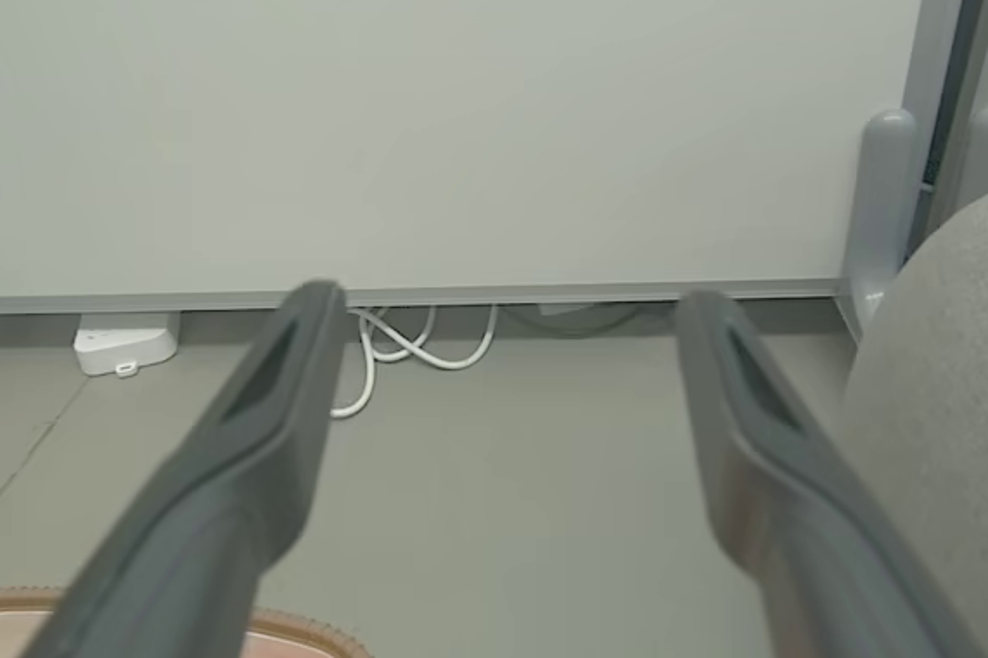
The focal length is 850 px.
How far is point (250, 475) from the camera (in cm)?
7.7
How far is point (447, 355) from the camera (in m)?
0.820
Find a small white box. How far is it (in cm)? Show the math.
Pixel: (128, 340)
Opposite edges: (73, 346), (177, 343)
Size in pixels = √((177 − 73)² + (346 − 343)²) = 104 px
Real size ≈ 9.9 cm
Depth = focal length × real size / size in pixels = 850 × 9.9 / 104 = 80.9 cm
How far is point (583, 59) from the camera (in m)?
0.644
